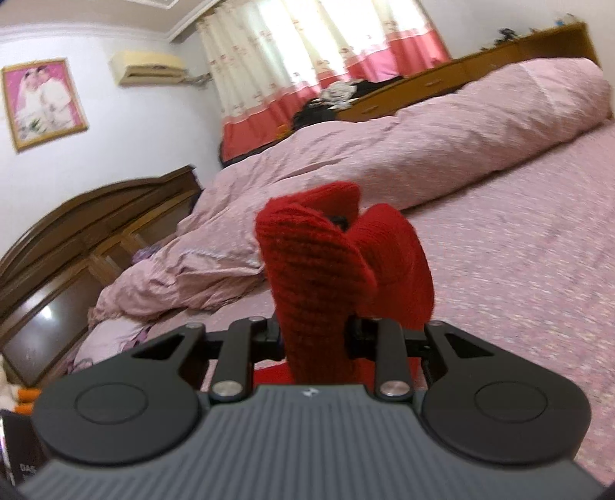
Seen from the camera, the wooden headboard at (77,231) lies at a depth of 113 cm.
distance from the point at (214,157) to the red garment at (319,269) is roughly 268 cm
The estimated depth of the red garment at (319,269) from the camera is 10 cm.
